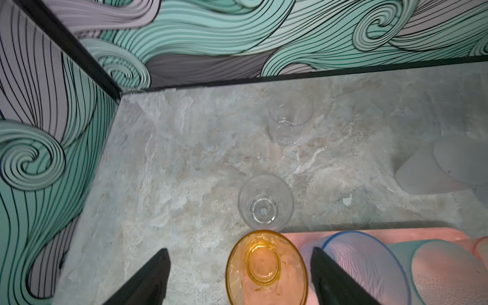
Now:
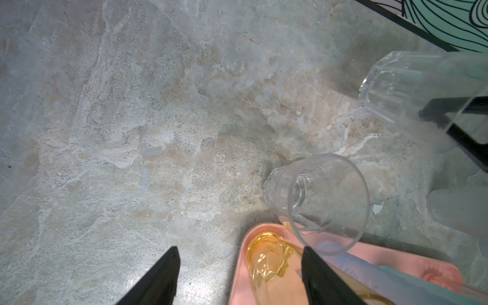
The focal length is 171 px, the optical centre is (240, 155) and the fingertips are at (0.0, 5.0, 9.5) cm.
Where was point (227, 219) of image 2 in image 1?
[228, 242]
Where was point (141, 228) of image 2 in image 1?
[176, 261]
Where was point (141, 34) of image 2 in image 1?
[163, 153]
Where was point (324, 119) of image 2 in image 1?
[278, 153]
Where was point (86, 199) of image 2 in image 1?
[146, 251]
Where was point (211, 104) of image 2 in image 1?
[204, 173]
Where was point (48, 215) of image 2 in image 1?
[128, 265]
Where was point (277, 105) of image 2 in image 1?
[243, 158]
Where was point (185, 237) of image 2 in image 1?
[203, 261]
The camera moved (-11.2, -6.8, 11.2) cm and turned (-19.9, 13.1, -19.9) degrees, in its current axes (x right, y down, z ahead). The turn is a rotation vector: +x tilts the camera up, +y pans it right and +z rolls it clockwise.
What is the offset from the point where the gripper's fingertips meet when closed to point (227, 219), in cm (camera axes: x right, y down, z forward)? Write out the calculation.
In image 1: (228, 242)
Lens distortion: small
With the camera's turn undone = (228, 242) rotated by (19.9, -13.1, 19.9) degrees = (173, 165)
Parallax in x = 173 − 227 = -54 px
Pixels from centre = 173 − 240 = -67 px
Depth = (focal length × move right − pixels from centre × move ahead) ÷ parallax = (171 × (-11.2) − (-67) × 11.2) ÷ (-54) = (-1915.2 − (-750.4)) ÷ (-54) = -1164.8 ÷ (-54) = 21.6 cm
Right of the camera ≈ -1.7 cm
Down from the camera ≈ 7.7 cm
From the fingertips = (right, down, depth) − fingertips = (-1.7, 7.7, 21.6) − (0.0, 5.0, 9.5) = (-1.7, 2.7, 12.1) cm
Between the fingers? no
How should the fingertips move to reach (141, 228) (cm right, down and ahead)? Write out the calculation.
In image 1: (176, 261)
Lens distortion: small, but non-square pixels can throw off triangulation
Estimated depth ≈ 20.1 cm
Right of the camera ≈ -11.6 cm
Down from the camera ≈ 8.0 cm
From the fingertips = (right, down, depth) − fingertips = (-11.6, 8.0, 20.1) − (0.0, 5.0, 9.5) = (-11.6, 3.0, 10.6) cm
Between the fingers? no
